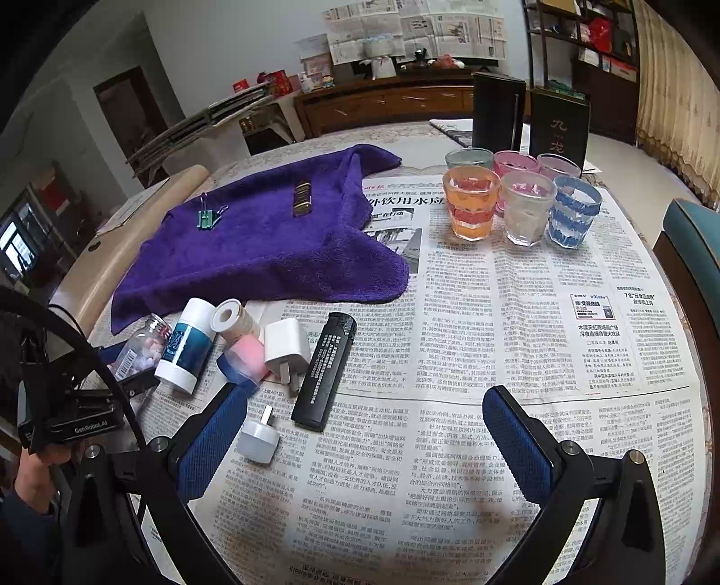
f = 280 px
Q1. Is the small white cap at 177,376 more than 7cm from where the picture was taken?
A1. Yes.

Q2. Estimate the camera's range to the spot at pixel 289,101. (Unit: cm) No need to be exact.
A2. 161cm.

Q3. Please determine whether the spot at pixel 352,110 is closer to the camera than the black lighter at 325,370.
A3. No.

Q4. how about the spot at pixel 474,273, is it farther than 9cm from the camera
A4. Yes.

